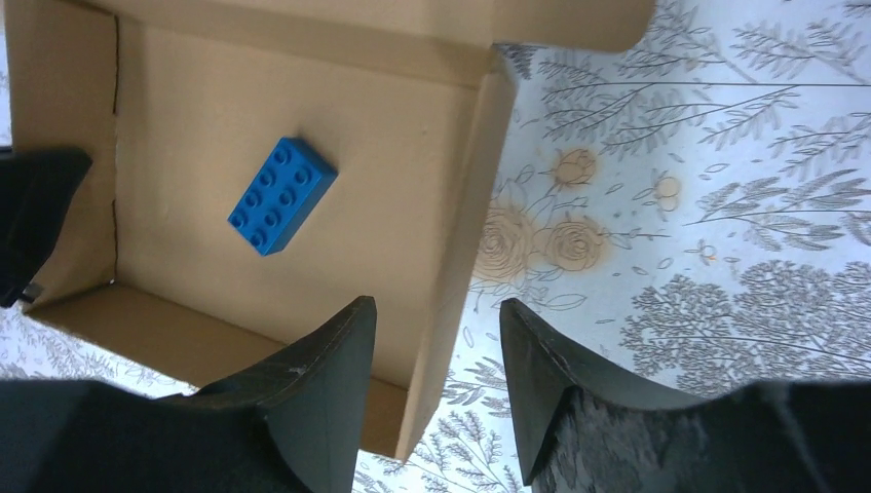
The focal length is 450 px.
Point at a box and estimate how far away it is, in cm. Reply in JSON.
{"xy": [161, 82], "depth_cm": 27.7}
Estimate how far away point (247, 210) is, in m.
0.25
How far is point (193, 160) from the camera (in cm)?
28.1
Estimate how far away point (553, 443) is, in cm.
8.0
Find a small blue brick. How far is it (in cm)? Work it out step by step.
Pixel: (295, 179)
Edges: (247, 240), (314, 150)
Size in the image = sqrt((314 - 247)^2 + (240 - 150)^2) = 112 px
Real size ≈ 6.5 cm
Distance = focal length * real size / size in the image = 450 * 6.5 / 112 = 26.1 cm
